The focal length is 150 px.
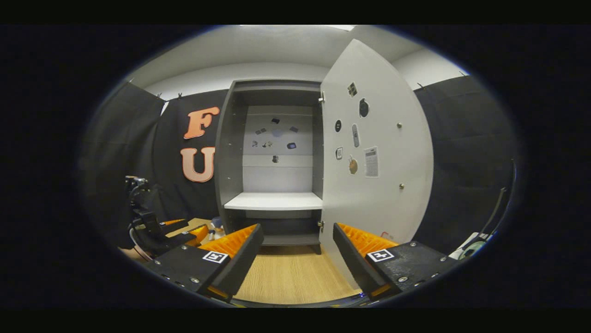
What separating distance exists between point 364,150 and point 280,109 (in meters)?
0.658

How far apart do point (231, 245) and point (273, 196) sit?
0.557 meters

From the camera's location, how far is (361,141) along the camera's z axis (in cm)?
24.2

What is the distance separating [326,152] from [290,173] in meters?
0.329

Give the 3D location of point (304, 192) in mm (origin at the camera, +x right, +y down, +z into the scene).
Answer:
(41, 126, 719)

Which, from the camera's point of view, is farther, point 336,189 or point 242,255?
point 336,189

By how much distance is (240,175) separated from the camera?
686 mm

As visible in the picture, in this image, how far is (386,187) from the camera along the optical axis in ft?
0.569

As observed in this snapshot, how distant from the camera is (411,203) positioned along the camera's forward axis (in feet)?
0.406

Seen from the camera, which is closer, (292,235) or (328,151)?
(328,151)

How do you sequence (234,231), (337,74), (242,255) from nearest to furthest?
(242,255) → (337,74) → (234,231)

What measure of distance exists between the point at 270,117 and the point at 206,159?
0.528 meters

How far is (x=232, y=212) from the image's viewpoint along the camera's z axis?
1.830 feet

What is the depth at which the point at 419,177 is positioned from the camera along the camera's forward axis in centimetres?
11.5

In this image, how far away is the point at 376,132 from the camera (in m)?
0.195

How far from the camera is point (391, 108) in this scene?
15.1 centimetres

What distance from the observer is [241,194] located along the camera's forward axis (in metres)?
0.675

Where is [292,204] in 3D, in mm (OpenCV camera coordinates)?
(-12, 142, 529)

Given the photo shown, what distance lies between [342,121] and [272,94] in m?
0.412

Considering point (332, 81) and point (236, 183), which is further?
point (236, 183)

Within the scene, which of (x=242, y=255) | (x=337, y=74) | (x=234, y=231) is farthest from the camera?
(x=234, y=231)

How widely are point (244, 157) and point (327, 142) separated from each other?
0.463 meters

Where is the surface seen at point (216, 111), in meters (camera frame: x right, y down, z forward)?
(-0.554, -0.463, 0.844)
